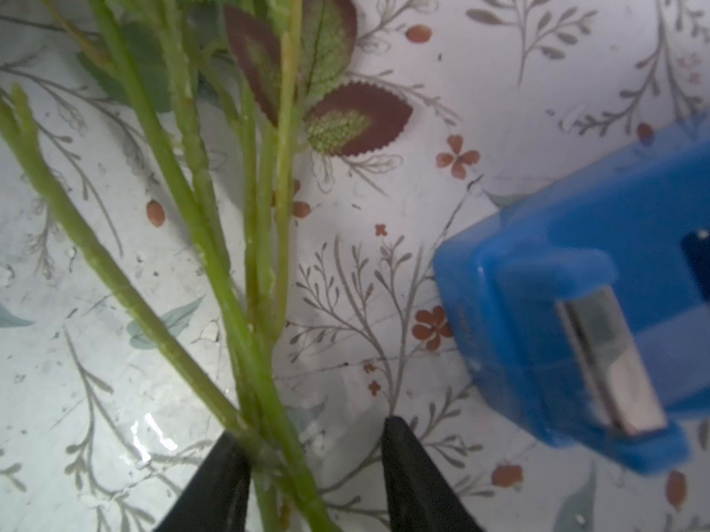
Tell me the sideways offset of the tape @ (607, 281) relative to the end effector. -> Looks like 51 millimeters right.
Estimate how far from the lens the tape @ (607, 281) is. -> Roughly 56 millimeters.
